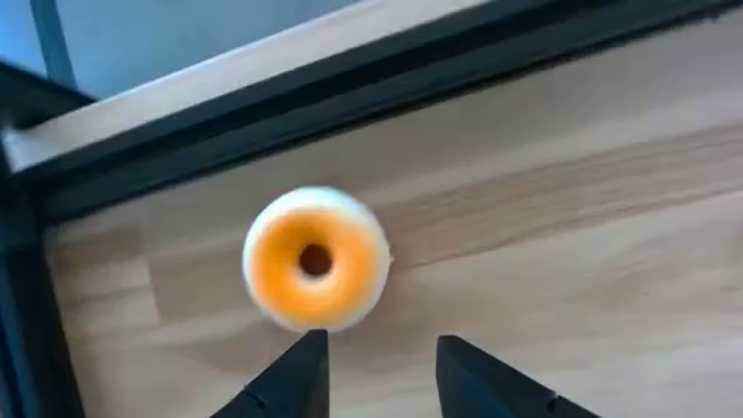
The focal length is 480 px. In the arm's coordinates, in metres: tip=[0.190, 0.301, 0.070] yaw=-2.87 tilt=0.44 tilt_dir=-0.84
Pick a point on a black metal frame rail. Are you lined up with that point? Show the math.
Black metal frame rail: pixel (356, 81)
Going straight down, the gripper lands at: (415, 326)
Error right in the picture ~ -0.022 m
Error up in the picture ~ 0.100 m
Picture right, in the arm's axes = (cos(yaw), sin(yaw)) = (cos(-2.87), sin(-2.87)) = (-0.963, -0.268)
Picture up, in the arm's axes = (-sin(yaw), cos(yaw)) = (0.268, -0.963)
Move = error right * picture right + error up * picture up = -0.022 * (-0.963, -0.268) + 0.100 * (0.268, -0.963) = (0.048, -0.090) m
New position = tip + move = (0.190, 0.301) + (0.048, -0.090) = (0.238, 0.211) m
Distance to move = sqrt(0.048**2 + (-0.090)**2) = 0.102 m
Lined up (within 0.02 m)? 0.102 >= 0.02, so no
